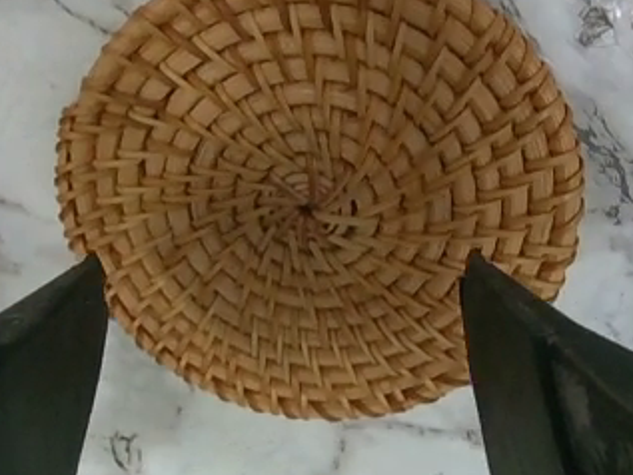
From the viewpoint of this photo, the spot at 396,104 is 5.9 in away.
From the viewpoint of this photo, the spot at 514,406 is 4.6 in away.
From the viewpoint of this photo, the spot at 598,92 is 5.9 in away.
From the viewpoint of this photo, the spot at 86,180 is 6.3 in away.
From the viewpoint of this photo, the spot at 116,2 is 5.9 in away.
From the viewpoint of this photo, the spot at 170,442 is 8.0 in away.
